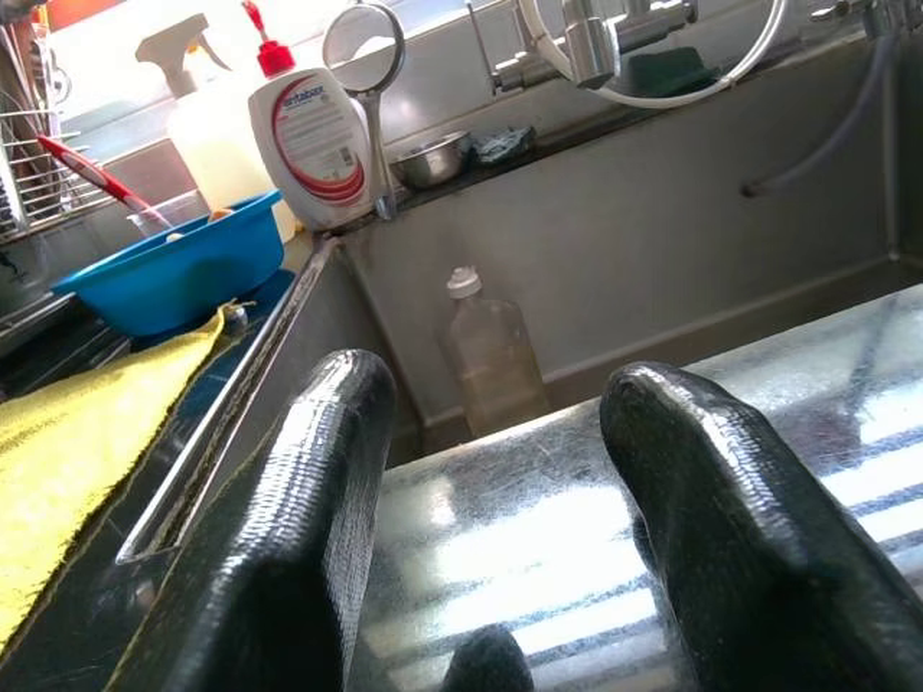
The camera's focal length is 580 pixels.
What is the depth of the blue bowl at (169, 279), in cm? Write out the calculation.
Actual span ≈ 13.4 cm
Opposite edges: (94, 309), (278, 237)
Span in pixels = √((278 − 94)² + (309 − 237)²) = 198 px
Depth = focal length × actual span ÷ span in pixels = 580 × 13.4 ÷ 198 = 39.3 cm
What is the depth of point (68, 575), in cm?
16.7
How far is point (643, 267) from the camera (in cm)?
60.0
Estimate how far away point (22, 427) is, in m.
0.32
